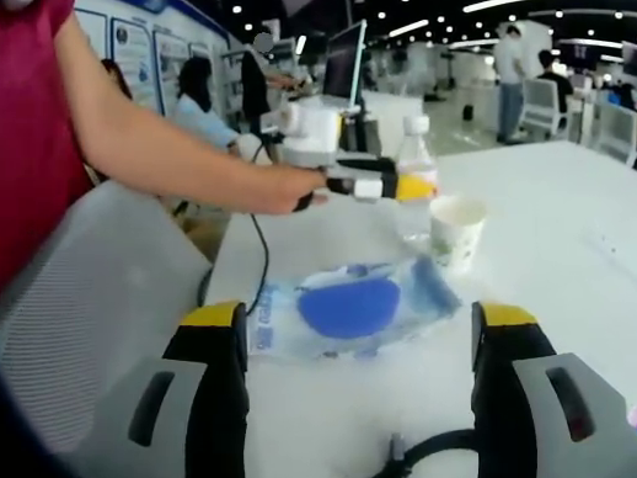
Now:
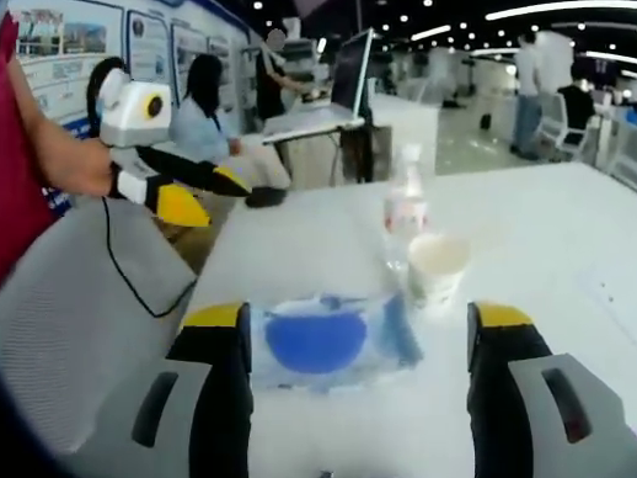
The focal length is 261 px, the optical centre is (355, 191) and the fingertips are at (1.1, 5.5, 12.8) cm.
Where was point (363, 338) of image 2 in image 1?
[397, 298]
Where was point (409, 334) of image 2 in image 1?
[443, 286]
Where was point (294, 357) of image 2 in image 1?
[332, 325]
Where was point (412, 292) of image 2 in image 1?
[436, 249]
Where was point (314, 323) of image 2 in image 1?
[345, 291]
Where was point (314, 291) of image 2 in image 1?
[338, 264]
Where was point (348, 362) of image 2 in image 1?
[387, 322]
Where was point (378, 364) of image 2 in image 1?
[418, 318]
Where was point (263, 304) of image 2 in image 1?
[291, 280]
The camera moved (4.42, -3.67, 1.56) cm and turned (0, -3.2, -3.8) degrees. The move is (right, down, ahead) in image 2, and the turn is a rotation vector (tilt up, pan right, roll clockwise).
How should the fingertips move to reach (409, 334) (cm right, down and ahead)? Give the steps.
In image 1: (443, 286)
Lens distortion: large, but it mostly cancels out here
Without the rotation = (443, 286) rotated by (0, 3.2, 3.8) degrees = (453, 294)
Disparity in x = 453 - 409 = 44 px
Pixels from centre = 453 - 355 = 98 px
Depth = (focal length * move right - pixels from centre * move ahead) / disparity = (261 * 4.42 - 98 * 1.56) / 44 = (1153.62 - 152.88) / 44 = 1000.74 / 44 = 22.7 cm
Right of the camera ~ 5.3 cm
Down from the camera ~ 14.1 cm
From the fingertips = (right, down, depth) - fingertips = (5.3, 14.1, 22.7) - (1.1, 5.5, 12.8) = (4.2, 8.6, 9.9) cm
Is that point where the fingertips would close? no
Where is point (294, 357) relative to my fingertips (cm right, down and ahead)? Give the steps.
In image 1: (332, 325)
Lens distortion: too large to triangulate
Estimated depth ~ 22.2 cm
Right of the camera ~ -6.3 cm
Down from the camera ~ 16.9 cm
From the fingertips = (right, down, depth) - fingertips = (-6.3, 16.9, 22.2) - (1.1, 5.5, 12.8) = (-7.4, 11.4, 9.4) cm
Is that point where the fingertips would close? no
